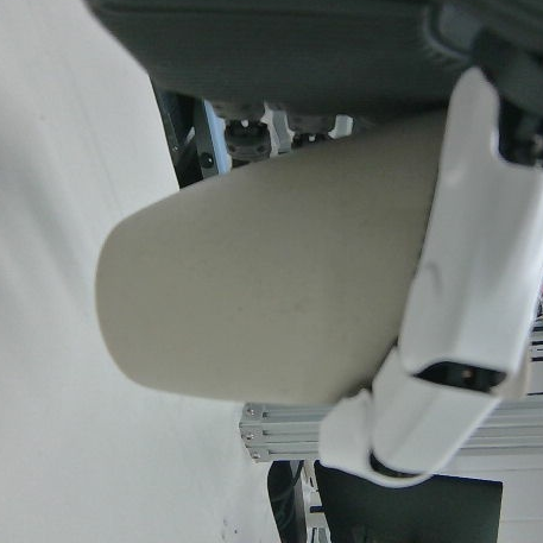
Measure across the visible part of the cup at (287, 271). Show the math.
Actual size ≈ 5.7 cm
Endpoints: (256, 164), (326, 403)
Size in the image = √((326 - 256)² + (403 - 164)²) = 249 px
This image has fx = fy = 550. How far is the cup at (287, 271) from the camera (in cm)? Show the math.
Distance from the camera = focal length · actual size / size in the image = 550 · 5.7 / 249 = 12.6 cm
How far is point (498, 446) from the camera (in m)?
0.59
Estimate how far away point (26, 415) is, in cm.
27.6
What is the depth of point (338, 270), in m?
0.11
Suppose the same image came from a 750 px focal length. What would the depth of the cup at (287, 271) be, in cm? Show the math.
Distance from the camera = focal length · actual size / size in the image = 750 · 5.7 / 249 = 17.2 cm
